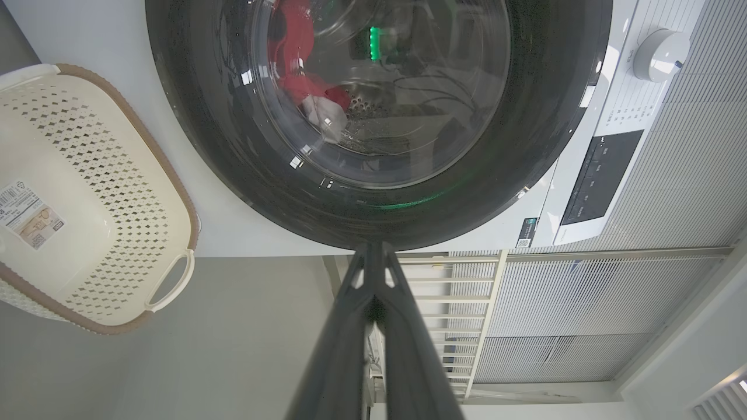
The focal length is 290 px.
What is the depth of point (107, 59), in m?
0.343
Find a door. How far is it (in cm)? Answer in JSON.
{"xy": [234, 163], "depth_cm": 37.0}
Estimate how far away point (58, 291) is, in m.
0.357
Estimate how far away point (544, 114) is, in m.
0.319
